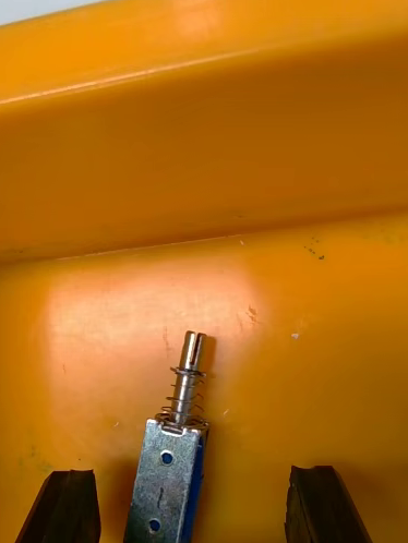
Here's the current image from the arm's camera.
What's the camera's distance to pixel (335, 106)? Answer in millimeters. 70 mm
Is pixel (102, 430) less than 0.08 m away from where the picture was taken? No
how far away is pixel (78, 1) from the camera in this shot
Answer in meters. 0.153 m
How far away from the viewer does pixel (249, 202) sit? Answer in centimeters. 10.3 cm
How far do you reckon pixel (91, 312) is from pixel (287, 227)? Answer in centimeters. 6.2 cm
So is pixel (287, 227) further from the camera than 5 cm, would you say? Yes
